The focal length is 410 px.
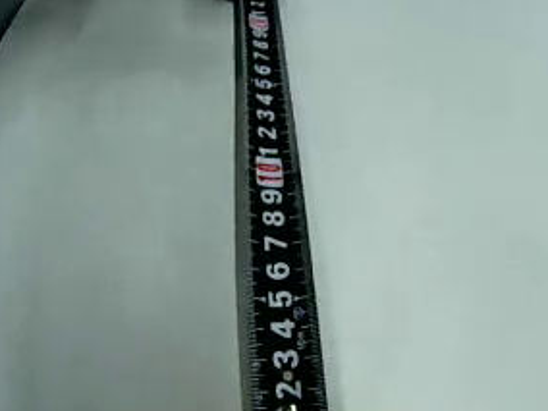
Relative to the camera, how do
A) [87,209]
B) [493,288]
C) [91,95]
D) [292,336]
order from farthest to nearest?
1. [91,95]
2. [87,209]
3. [493,288]
4. [292,336]

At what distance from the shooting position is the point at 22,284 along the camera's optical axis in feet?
0.49

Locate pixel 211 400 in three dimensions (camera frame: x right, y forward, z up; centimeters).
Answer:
(-2.2, 12.7, -6.6)

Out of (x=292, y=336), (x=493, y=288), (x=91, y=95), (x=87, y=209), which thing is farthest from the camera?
(x=91, y=95)

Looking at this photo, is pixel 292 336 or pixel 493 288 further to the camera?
pixel 493 288

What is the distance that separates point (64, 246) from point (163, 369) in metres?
0.07

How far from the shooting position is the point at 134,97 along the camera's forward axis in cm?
19.2

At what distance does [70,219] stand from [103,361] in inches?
2.51

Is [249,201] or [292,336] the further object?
[249,201]

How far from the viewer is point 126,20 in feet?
0.74

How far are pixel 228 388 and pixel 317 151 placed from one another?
0.327 feet

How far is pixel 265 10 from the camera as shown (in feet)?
0.68

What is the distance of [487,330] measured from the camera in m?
0.13

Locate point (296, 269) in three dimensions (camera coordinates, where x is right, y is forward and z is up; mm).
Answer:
(7, 131, -21)

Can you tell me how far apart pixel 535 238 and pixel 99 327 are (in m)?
0.18

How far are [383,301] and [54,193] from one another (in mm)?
148

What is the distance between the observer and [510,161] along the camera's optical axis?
164 millimetres

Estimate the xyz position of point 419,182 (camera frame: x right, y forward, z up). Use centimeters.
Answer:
(6.0, 16.0, 1.0)

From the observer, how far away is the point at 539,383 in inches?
4.76

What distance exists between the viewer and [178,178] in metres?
0.17

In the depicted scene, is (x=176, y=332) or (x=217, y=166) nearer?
(x=176, y=332)

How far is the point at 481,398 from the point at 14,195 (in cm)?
21.9

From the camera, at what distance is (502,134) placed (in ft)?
0.56
